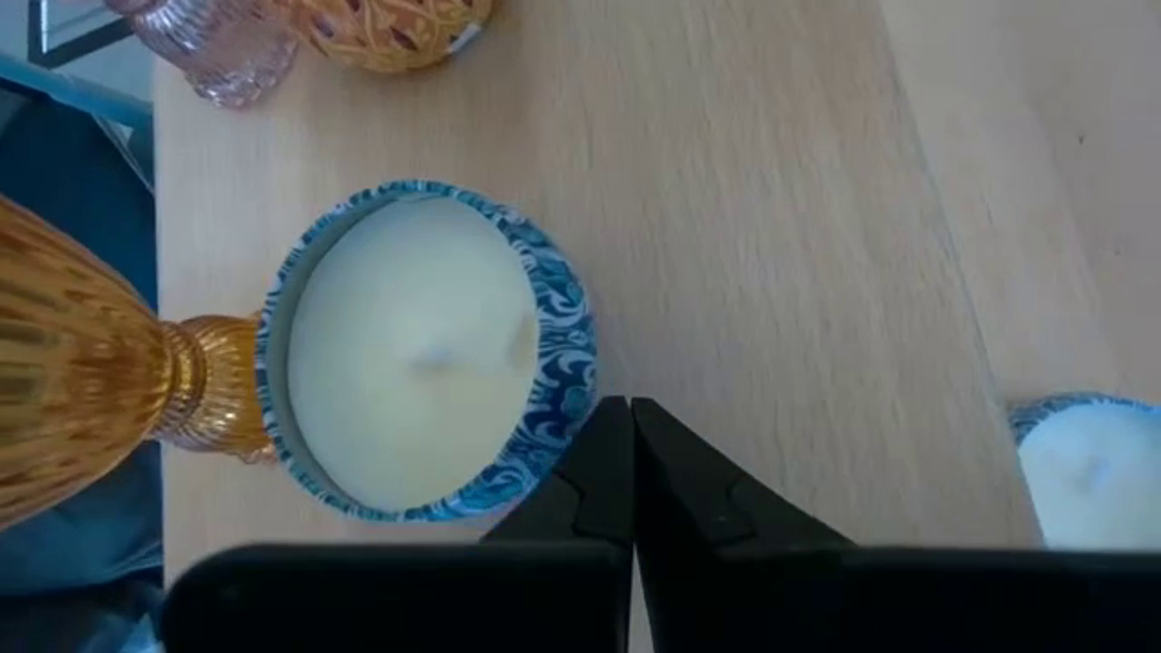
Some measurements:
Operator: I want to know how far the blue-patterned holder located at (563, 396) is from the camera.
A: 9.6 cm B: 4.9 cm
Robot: A
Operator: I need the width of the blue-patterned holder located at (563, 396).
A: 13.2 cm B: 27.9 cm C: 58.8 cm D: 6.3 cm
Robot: D
